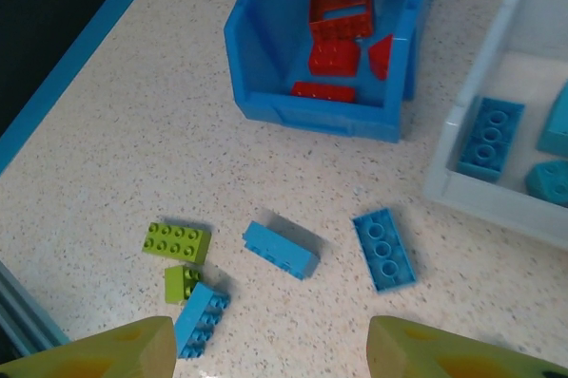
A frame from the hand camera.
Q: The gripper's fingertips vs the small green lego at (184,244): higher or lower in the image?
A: lower
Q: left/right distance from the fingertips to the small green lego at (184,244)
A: left: 3 inches
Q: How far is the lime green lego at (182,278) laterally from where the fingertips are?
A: left: 3 inches
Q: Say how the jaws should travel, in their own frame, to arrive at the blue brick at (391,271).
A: right: 4 inches, down: 4 inches, forward: 7 inches
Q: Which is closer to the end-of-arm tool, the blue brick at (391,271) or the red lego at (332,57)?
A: the blue brick
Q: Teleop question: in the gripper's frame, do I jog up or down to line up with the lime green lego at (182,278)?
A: down
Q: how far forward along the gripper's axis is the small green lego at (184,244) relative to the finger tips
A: approx. 9 inches
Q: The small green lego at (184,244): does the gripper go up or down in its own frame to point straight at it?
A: down
